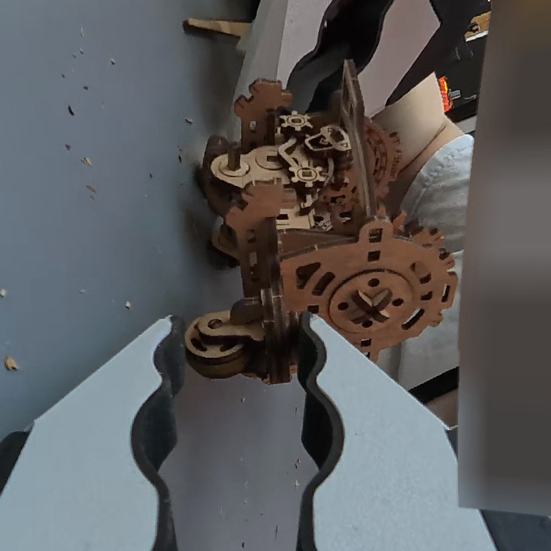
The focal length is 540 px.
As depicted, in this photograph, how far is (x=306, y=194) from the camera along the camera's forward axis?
17.9cm

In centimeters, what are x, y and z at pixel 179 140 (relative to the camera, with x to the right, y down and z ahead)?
(-3.6, -4.6, 20.7)

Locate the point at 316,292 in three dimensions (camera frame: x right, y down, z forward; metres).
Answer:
(0.011, 0.006, 0.150)

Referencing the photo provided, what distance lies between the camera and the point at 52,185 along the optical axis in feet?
0.441

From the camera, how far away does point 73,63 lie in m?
0.156

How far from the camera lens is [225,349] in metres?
0.147

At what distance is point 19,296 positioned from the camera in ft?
0.377

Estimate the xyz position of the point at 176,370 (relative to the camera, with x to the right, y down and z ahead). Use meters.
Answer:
(-0.023, 0.022, 0.120)

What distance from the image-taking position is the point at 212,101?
0.804ft

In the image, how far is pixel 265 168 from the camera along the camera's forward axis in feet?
0.630

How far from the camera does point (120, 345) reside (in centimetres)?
14.3

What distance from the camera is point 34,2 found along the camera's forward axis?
0.480ft
